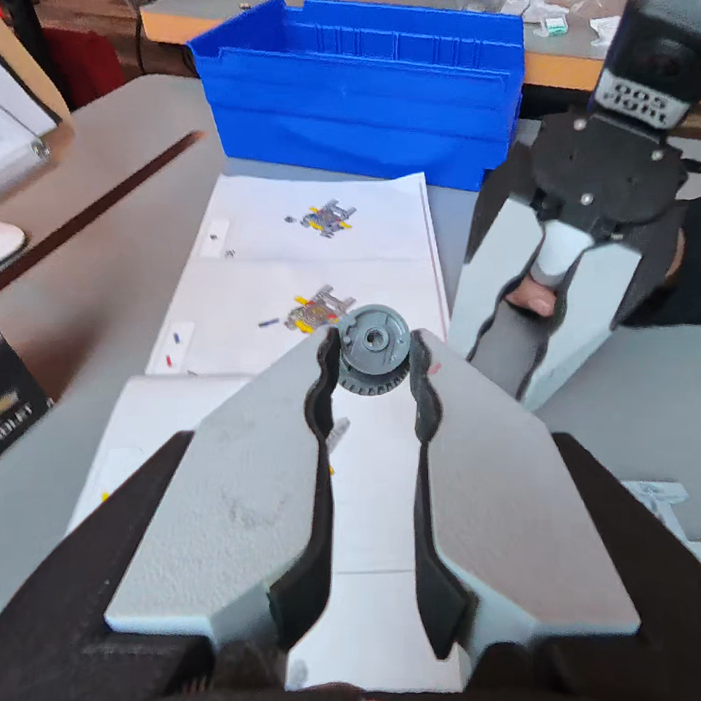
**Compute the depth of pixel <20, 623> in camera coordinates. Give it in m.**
About 0.064 meters from the camera.

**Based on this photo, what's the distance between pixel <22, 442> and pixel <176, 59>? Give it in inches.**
Looks like 122.8 inches.

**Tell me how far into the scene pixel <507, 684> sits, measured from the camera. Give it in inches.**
The camera is 2.1 inches from pixel <507, 684>.

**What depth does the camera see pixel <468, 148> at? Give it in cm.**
45.8 centimeters.

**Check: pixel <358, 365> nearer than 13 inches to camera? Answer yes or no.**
Yes.

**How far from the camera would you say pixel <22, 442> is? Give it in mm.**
Estimated at 284 millimeters.

